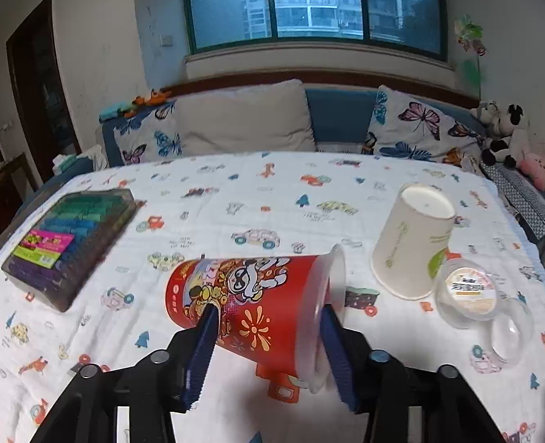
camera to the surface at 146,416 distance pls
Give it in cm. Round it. About 4 centimetres
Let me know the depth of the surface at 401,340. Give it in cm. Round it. About 16 centimetres
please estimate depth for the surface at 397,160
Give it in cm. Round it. About 43 centimetres
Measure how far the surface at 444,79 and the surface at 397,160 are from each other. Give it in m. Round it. About 1.71 metres
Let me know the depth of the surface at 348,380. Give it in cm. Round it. About 7 centimetres
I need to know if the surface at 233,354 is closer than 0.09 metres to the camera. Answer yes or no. No
